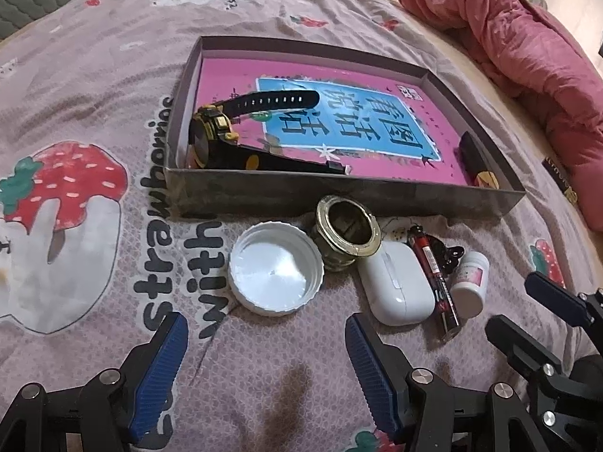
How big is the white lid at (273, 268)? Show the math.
Actual size ≈ 5.1 cm
Edge pixels: (243, 233), (304, 305)
Apparent size = √((304 − 243)² + (305 − 233)²) = 94 px
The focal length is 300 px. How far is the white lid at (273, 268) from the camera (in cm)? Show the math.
Depth = focal length × actual size / apparent size = 300 × 5.1 / 94 = 16.3 cm
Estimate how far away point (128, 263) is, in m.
0.151
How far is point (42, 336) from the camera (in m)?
0.125
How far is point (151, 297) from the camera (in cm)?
14.7
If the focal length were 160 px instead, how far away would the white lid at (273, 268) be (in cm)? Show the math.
Depth = focal length × actual size / apparent size = 160 × 5.1 / 94 = 8.7 cm
